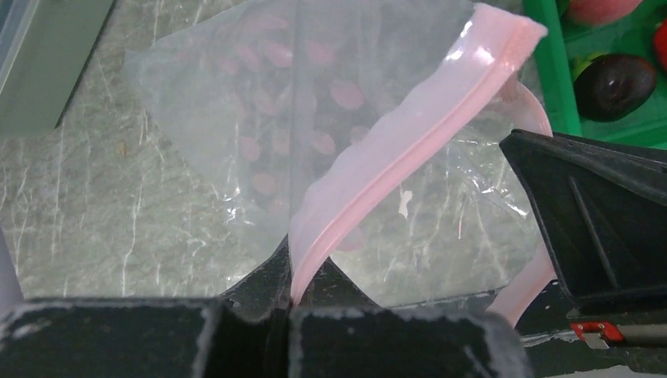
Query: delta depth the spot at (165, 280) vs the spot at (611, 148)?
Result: Around 0.299 m, I think.
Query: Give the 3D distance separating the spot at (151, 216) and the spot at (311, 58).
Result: About 0.268 m.
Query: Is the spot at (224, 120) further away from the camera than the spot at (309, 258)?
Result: yes
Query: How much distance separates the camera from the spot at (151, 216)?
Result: Looks like 0.443 m.
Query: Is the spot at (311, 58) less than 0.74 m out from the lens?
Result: yes
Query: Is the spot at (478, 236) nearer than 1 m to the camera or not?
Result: yes
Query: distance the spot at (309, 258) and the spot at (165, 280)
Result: 0.425 m or so.
